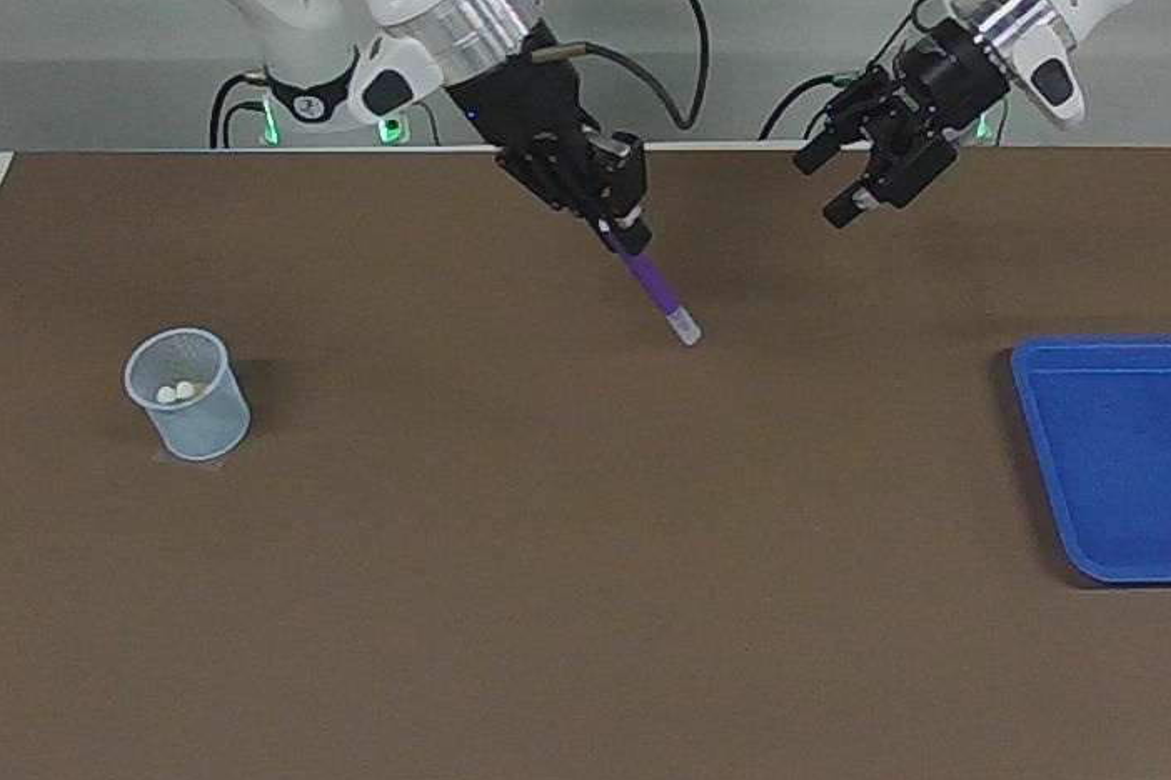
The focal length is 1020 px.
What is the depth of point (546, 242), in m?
1.159
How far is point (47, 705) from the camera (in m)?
0.851
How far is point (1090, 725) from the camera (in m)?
0.854
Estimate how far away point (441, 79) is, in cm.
59.7
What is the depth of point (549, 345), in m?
1.073
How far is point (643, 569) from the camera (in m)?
0.931
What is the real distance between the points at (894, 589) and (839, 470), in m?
0.125
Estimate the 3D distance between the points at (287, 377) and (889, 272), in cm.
65.4
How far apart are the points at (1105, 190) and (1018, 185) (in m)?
0.102
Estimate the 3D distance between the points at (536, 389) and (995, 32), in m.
0.546
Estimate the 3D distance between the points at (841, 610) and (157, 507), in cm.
63.8
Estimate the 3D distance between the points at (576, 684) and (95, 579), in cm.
44.4
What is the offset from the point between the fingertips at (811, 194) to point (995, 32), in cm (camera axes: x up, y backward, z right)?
10.1, 9.8, 11.5
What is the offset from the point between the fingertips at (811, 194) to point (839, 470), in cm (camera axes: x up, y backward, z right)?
-24.4, -16.4, 5.5
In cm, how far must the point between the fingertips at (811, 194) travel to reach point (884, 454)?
30.7
